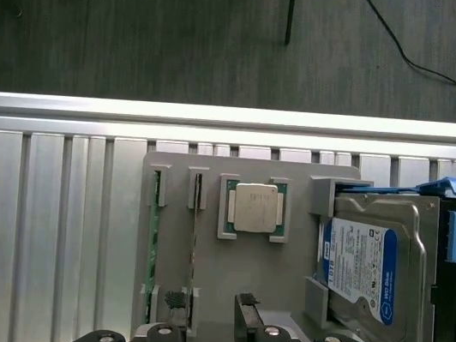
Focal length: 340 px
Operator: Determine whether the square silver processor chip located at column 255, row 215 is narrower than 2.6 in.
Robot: yep
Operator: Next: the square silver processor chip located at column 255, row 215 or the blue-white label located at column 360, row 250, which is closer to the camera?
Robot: blue-white label
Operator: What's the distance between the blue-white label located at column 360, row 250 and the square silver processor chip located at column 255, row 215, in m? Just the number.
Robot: 0.092
